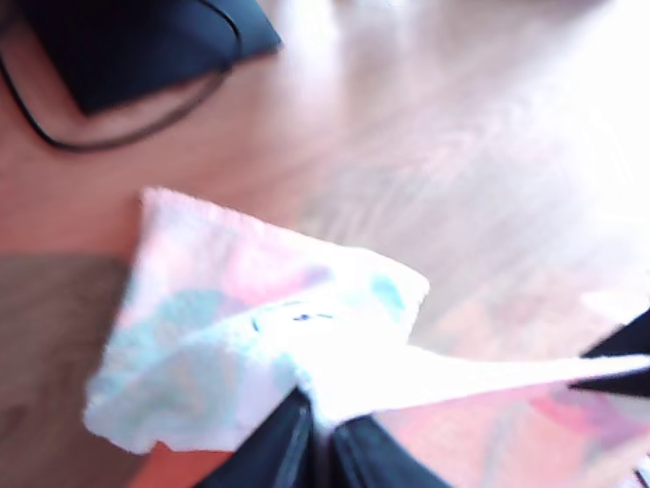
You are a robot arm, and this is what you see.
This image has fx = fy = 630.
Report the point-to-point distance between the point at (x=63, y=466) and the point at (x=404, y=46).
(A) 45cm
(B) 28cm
A
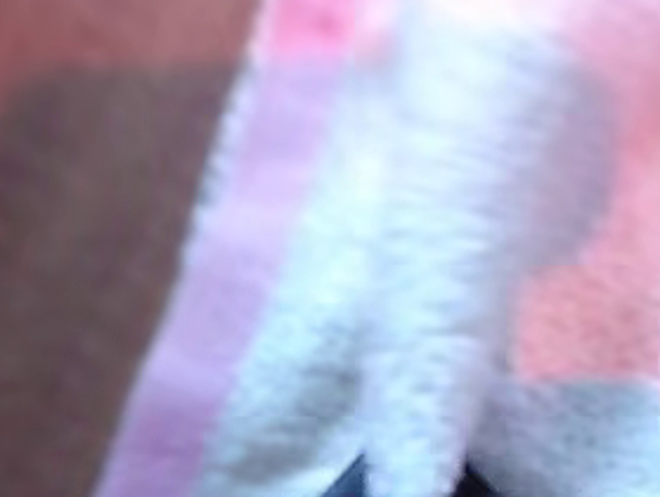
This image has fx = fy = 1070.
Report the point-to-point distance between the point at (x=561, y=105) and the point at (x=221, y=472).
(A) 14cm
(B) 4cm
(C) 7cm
C
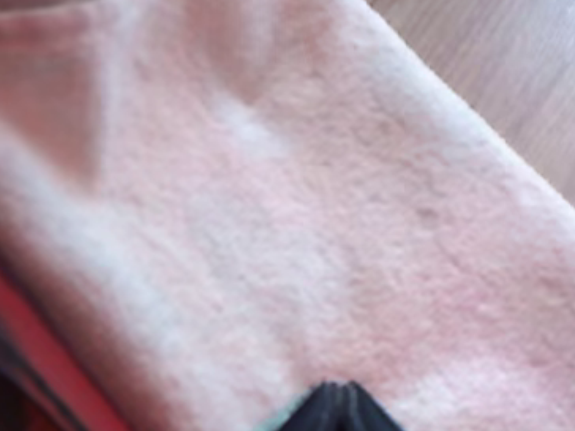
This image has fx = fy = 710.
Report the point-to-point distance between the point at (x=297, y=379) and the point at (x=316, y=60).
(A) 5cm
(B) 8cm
B
